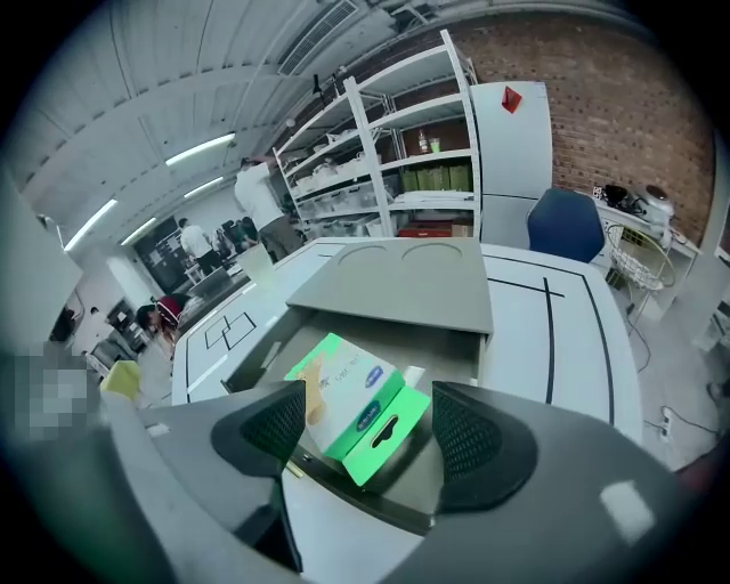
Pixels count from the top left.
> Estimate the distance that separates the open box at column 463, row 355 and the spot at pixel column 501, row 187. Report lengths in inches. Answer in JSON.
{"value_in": 58}
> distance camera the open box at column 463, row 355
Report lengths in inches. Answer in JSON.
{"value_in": 6}
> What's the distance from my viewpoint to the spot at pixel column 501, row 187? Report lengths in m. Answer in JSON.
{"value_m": 0.95}
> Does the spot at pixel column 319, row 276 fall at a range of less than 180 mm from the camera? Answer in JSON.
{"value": false}
